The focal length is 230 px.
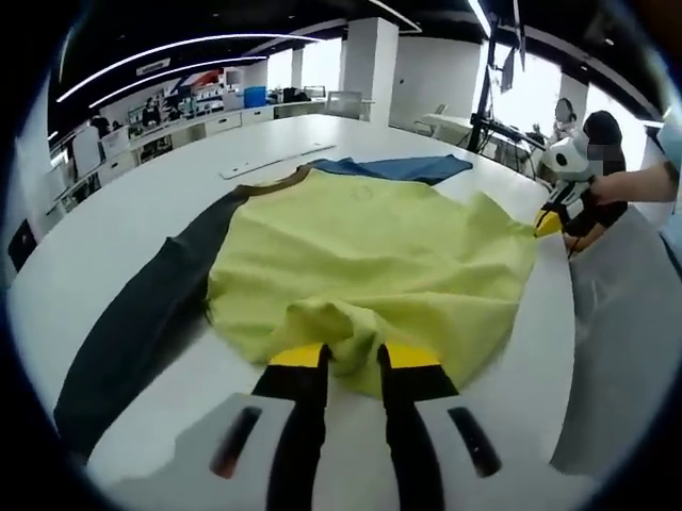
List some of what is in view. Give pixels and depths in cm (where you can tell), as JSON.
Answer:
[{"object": "table", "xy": [139, 202]}, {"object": "dark sleeve", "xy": [139, 319]}, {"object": "yellow shirt", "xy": [368, 250], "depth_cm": 21.2}]

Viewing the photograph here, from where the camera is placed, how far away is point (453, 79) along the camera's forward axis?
315.8 centimetres

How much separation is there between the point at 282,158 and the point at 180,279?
0.360 m

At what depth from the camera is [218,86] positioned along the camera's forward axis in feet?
12.371

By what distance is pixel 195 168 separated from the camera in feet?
1.416

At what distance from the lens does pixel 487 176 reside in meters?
0.487

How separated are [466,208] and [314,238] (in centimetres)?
23.2

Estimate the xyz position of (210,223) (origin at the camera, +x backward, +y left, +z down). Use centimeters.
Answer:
(-24.8, 18.2, -3.5)

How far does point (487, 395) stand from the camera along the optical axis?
115mm

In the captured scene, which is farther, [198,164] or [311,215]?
[198,164]

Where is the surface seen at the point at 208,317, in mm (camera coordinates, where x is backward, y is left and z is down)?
(-152, 118, 56)

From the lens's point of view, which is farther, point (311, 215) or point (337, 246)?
point (311, 215)

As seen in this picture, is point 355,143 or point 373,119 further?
point 373,119

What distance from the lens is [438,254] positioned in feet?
0.708

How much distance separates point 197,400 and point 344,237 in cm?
19.6

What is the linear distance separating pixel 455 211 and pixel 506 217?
0.266ft

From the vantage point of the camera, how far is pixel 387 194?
0.320 meters

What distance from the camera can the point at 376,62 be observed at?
9.739 ft
